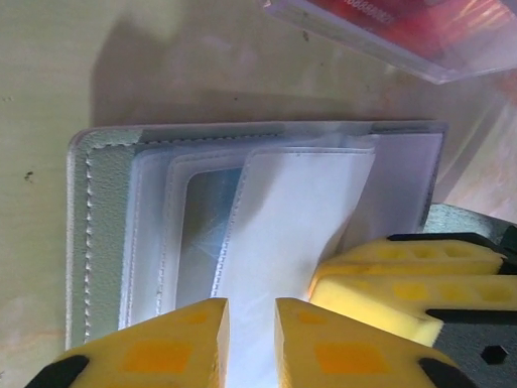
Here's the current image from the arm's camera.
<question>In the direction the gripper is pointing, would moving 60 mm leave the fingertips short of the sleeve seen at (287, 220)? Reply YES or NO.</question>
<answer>NO</answer>
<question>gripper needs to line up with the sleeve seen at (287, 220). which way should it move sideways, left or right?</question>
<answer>right</answer>
